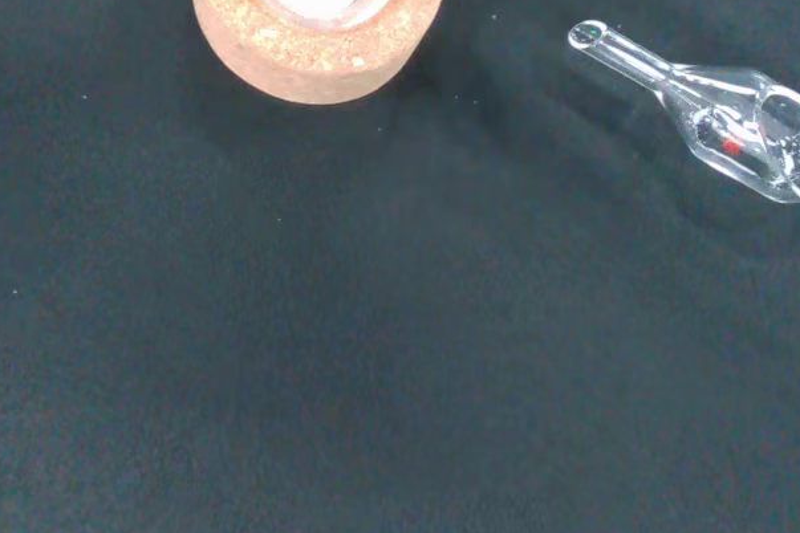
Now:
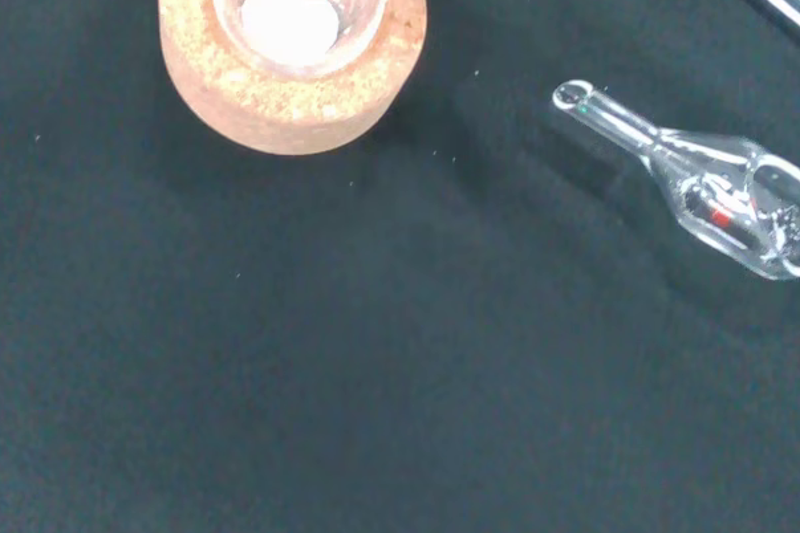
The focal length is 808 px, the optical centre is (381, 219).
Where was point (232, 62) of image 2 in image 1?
[265, 20]
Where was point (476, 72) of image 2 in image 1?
[494, 17]
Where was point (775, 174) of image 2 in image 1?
[783, 103]
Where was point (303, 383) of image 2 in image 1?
[343, 317]
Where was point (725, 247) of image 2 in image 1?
[735, 174]
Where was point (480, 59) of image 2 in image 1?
[497, 3]
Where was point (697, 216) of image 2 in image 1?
[708, 146]
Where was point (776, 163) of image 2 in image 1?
[784, 93]
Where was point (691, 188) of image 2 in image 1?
[703, 120]
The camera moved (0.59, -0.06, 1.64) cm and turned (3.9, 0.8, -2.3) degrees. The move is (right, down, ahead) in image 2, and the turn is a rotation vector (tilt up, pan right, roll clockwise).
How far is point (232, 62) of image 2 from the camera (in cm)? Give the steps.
Match in image 1: (265, 20)
Lens distortion: small
With the camera's turn undone = (265, 20) rotated by (-3.9, -0.8, 2.3) degrees = (262, 72)
Shift in x = 262 - 232 = 30 px
Pixels from centre = 262 - 381 = -119 px
Depth = (focal length × move right - pixels from centre × move ahead) / shift = (808 × 0.59 - (-119) × 1.64) / 30 = (476.72 - (-195.16)) / 30 = 671.88 / 30 = 22.4 cm
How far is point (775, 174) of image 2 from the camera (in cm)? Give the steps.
Match in image 1: (783, 103)
Lens distortion: small
With the camera's turn undone = (783, 103) rotated by (-3.9, -0.8, 2.3) degrees = (770, 175)
Shift in x = 770 - 775 = -5 px, too small to triangulate
Estimated depth ≈ 26.9 cm
